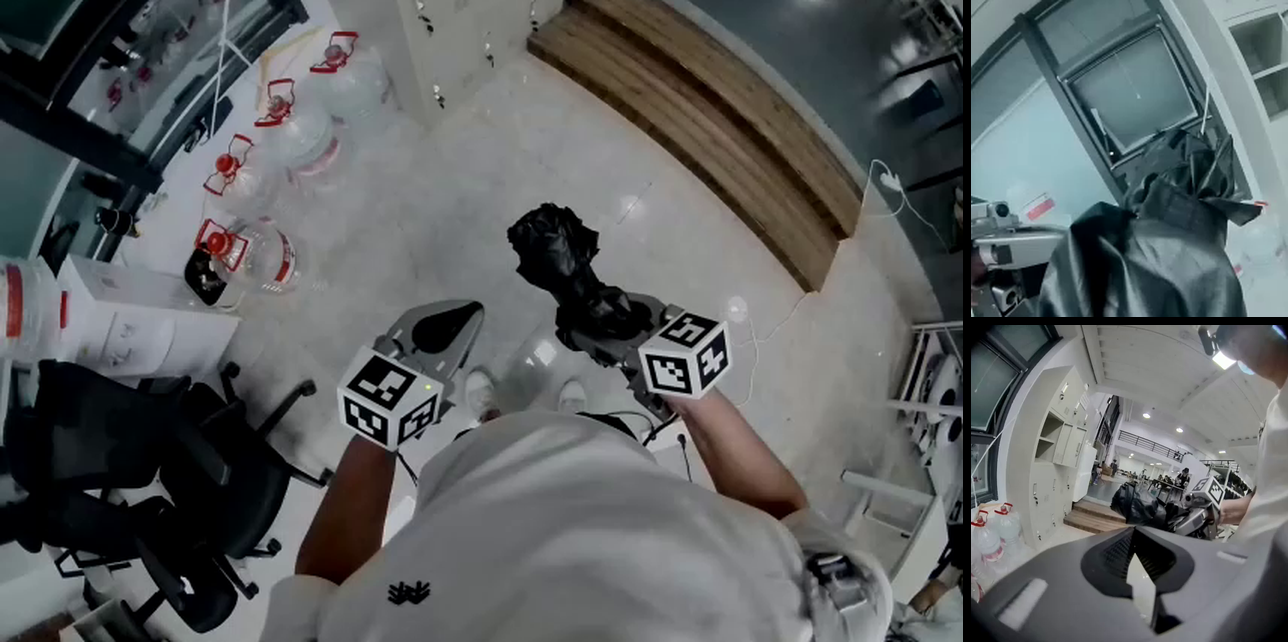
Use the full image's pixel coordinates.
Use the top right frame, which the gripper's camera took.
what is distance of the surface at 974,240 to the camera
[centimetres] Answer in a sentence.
The surface at 974,240 lies at roughly 19.0 centimetres from the camera.
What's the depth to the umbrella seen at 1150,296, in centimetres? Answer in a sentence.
Looking through the camera, the umbrella seen at 1150,296 is about 6.5 centimetres away.
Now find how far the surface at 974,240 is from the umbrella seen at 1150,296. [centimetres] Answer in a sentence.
The distance from the umbrella seen at 1150,296 to the surface at 974,240 is 21.2 centimetres.
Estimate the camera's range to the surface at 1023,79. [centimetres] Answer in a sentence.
Relative to the camera, the surface at 1023,79 sits at a depth of 182.2 centimetres.
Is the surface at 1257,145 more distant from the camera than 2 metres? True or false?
false
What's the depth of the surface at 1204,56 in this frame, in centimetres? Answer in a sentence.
The z-distance from the camera to the surface at 1204,56 is 120.2 centimetres.
